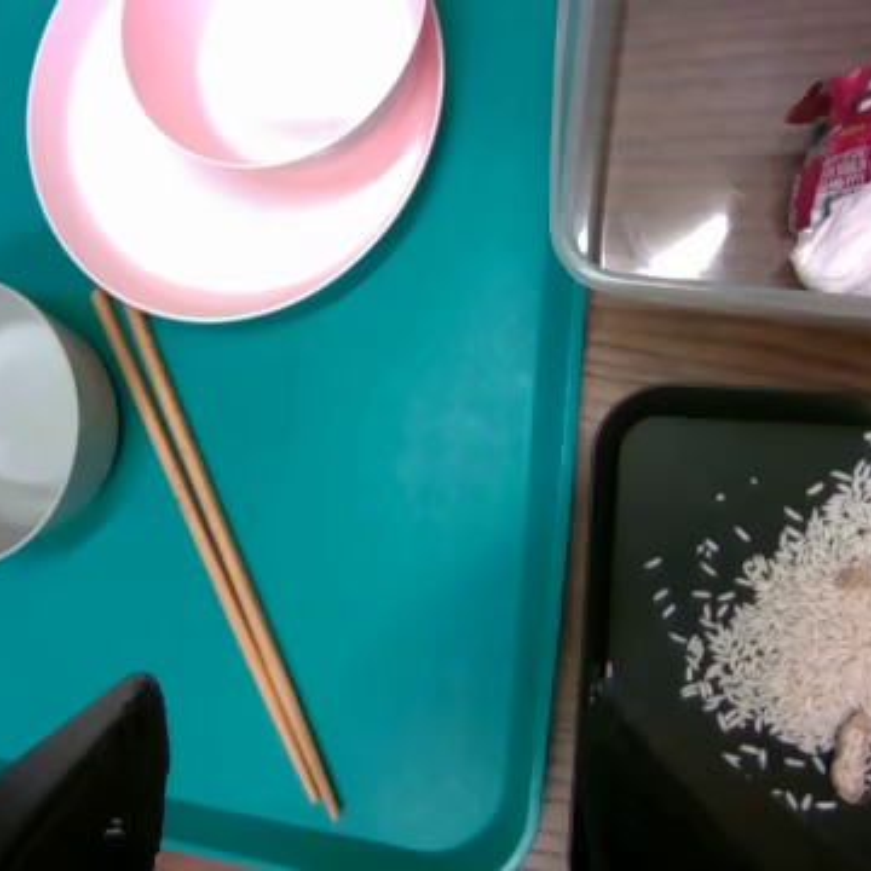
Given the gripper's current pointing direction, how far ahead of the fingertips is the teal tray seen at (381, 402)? 9.0 inches
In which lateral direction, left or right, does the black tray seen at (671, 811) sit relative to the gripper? Right
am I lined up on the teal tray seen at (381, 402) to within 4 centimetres No
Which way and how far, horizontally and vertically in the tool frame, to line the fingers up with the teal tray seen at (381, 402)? Right: 0.1 inches; down: 2.1 inches
